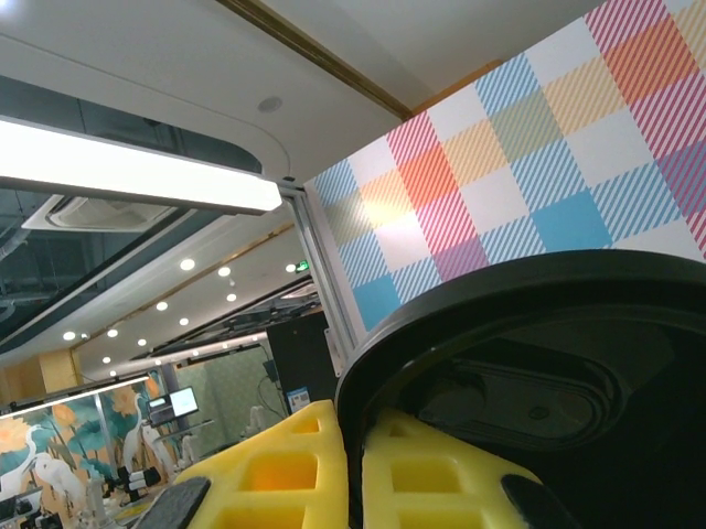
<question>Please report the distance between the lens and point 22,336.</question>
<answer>I'd estimate 436.1 centimeters.</answer>
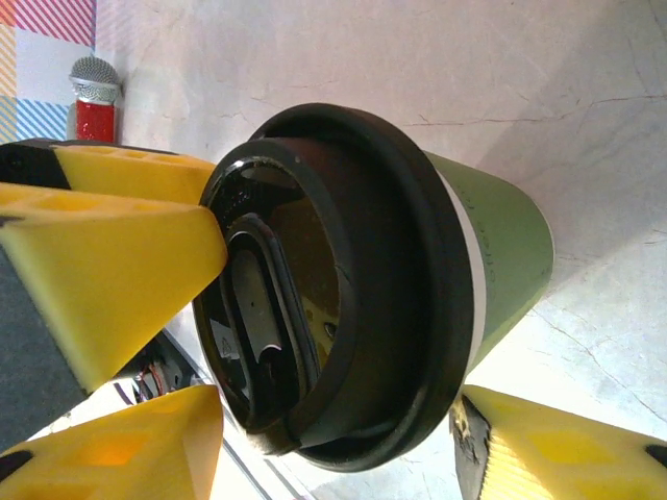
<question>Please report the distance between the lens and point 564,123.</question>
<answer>I'd estimate 15.9 centimeters.</answer>
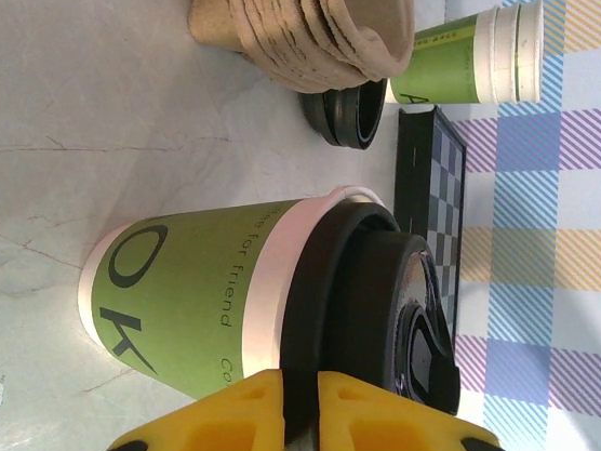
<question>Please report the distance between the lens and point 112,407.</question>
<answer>I'd estimate 18.5 centimeters.</answer>
